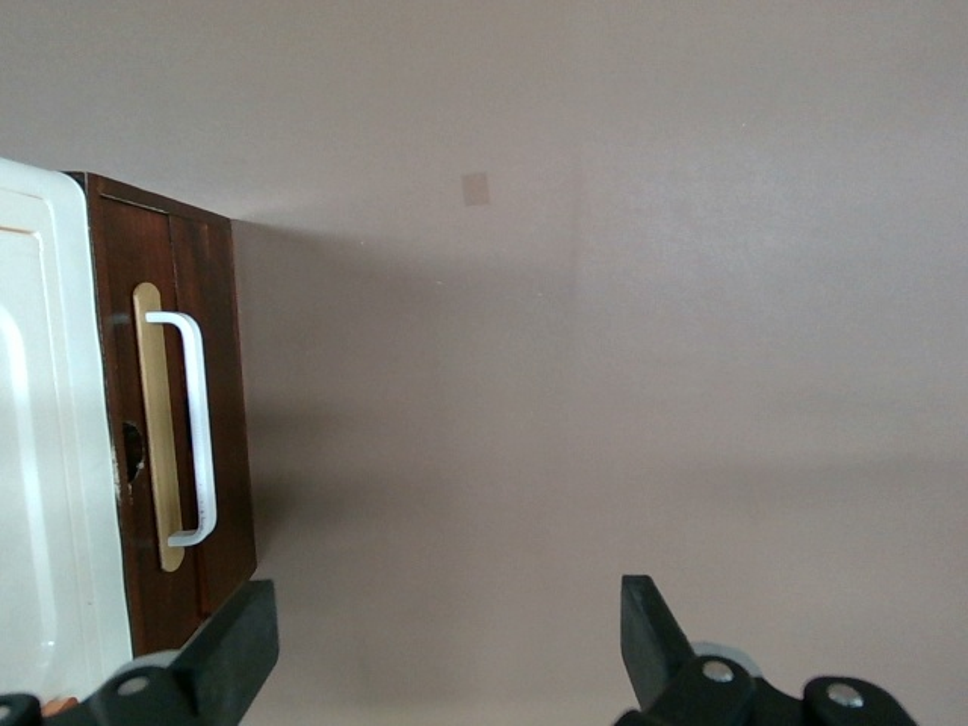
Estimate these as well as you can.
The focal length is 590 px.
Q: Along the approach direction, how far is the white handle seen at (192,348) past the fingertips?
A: around 0.256 m
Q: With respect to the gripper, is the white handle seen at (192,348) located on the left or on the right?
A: left
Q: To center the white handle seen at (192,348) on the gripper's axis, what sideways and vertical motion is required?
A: left 0.194 m, then up 0.026 m
